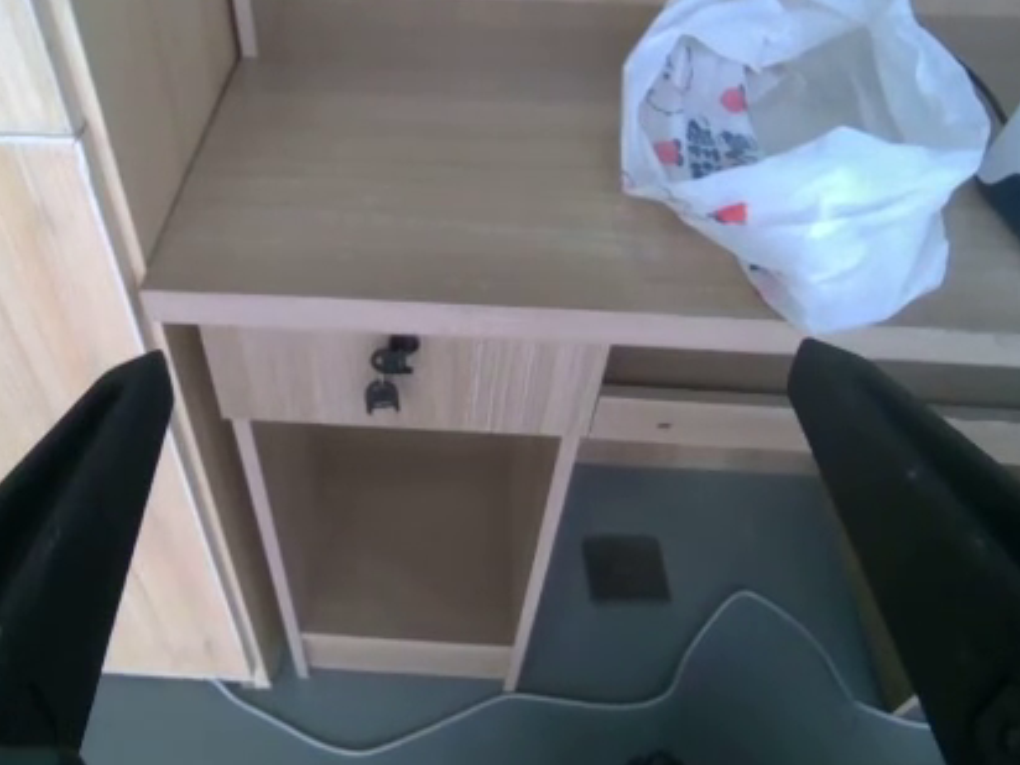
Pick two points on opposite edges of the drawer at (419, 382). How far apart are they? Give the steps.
Real span: about 26.7 cm
Edge pixels: (214, 372), (595, 391)
Apparent span = sqrt((595 - 214)^2 + (391 - 372)^2) = 381 px
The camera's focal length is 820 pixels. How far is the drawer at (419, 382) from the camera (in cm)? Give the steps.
Distance from the camera = focal length * real span / apparent span = 820 * 26.7 / 381 = 57.5 cm
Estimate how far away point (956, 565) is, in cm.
8.9
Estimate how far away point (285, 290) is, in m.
0.509
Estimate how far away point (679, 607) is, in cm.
103.3
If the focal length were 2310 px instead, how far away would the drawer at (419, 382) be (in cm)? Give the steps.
Distance from the camera = focal length * real span / apparent span = 2310 * 26.7 / 381 = 161.9 cm
